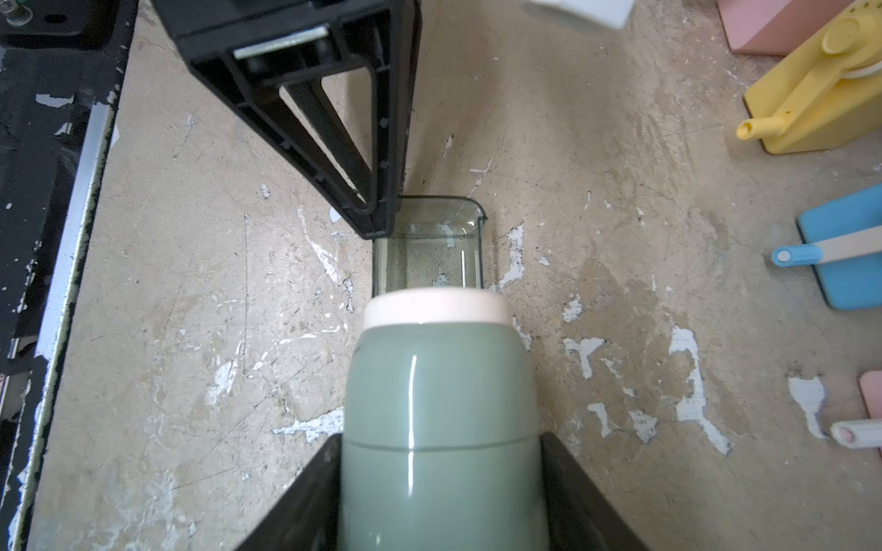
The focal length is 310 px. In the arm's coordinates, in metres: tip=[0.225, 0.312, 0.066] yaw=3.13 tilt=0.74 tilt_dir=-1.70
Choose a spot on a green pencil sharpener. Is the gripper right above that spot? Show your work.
Green pencil sharpener: at (441, 381)
Spot straight below the gripper: (440, 451)
Gap right in the picture ≈ -0.003 m
Gap up in the picture ≈ 0.021 m
Picture right, in the arm's axes = (cos(yaw), sin(yaw)) = (cos(3.13), sin(3.13)) = (-1.000, 0.012)
Picture up, in the arm's axes = (-sin(yaw), cos(yaw)) = (-0.012, -1.000)
Move = gap right × picture right + gap up × picture up = -0.003 × (-1.000, 0.012) + 0.021 × (-0.012, -1.000) = (0.003, -0.021) m
Goal = tip + move = (0.225, 0.312) + (0.003, -0.021) = (0.228, 0.291) m
Distance to move = √(0.003² + (-0.021)²) = 0.021 m
Lined up (within 0.02 m)? 0.021 ≥ 0.02, so no
